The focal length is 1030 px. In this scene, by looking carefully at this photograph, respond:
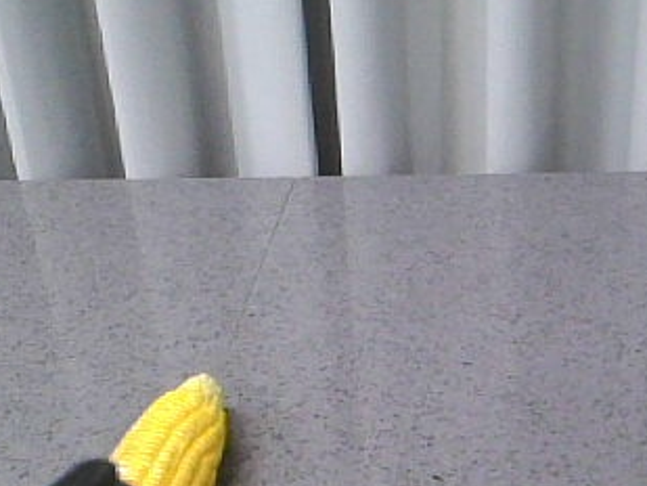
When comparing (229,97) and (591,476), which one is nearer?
(591,476)

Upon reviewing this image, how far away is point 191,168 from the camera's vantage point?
862mm

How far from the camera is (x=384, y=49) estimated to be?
0.782 meters

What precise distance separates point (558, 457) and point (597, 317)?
5.32 inches

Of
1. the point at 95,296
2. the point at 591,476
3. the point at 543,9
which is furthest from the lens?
the point at 543,9

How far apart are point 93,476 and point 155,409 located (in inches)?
14.77

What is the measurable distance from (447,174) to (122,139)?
0.260m

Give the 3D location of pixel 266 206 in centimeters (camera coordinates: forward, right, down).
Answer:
(77.0, -4.2, -2.7)

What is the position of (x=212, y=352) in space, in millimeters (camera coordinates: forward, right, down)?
(596, -63, 63)

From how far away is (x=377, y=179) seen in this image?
2.641 feet

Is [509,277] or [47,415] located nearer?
[47,415]

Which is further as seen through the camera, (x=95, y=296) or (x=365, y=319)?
(x=95, y=296)

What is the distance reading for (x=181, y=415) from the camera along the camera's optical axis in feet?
1.547

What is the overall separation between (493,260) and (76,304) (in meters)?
0.266

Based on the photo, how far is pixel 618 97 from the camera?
776 mm

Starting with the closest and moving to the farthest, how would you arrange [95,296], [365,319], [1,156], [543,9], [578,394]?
[578,394], [365,319], [95,296], [543,9], [1,156]

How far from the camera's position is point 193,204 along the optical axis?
78.2 cm

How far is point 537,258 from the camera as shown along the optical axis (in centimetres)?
66.7

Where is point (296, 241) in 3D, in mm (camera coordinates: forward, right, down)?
(714, -19, -1)

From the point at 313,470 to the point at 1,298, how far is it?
10.83 inches

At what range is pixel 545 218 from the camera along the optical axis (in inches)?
28.36

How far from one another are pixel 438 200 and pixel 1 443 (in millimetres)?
361

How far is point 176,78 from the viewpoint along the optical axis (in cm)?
82.7
